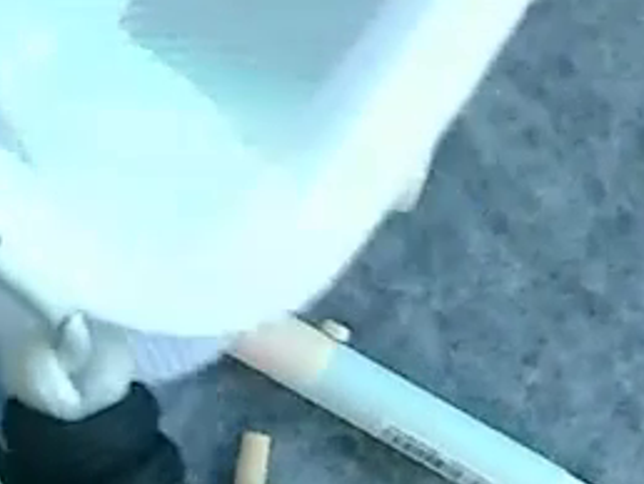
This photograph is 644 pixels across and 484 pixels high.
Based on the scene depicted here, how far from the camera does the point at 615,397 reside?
22.7cm

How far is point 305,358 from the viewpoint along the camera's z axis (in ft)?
0.679

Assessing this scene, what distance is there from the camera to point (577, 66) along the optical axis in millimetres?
232

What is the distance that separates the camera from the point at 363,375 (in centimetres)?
20.9

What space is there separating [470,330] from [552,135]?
1.63 inches

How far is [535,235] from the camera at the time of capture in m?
0.228

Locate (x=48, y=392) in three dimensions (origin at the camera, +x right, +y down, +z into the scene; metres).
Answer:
(-0.027, 0.015, 0.107)

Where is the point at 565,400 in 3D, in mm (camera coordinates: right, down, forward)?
(47, 31, 226)

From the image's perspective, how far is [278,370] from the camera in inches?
8.19

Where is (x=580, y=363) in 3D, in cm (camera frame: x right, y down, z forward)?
(5.0, 2.4, 22.7)

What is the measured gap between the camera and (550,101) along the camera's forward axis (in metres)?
0.231

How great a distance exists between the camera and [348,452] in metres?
0.219

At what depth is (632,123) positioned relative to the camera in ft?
0.764
